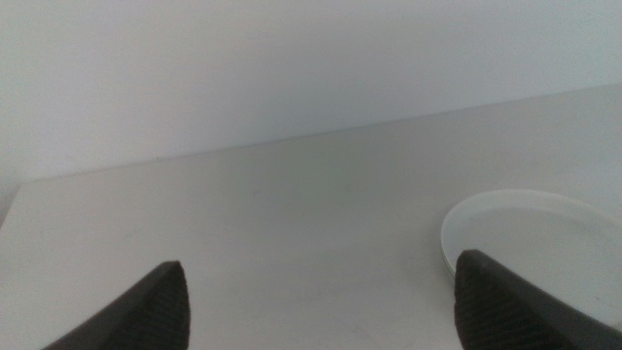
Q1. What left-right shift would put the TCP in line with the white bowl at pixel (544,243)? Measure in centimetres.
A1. Just about 24.3 centimetres right.

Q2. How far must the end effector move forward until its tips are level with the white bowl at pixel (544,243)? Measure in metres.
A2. Around 0.310 metres forward.

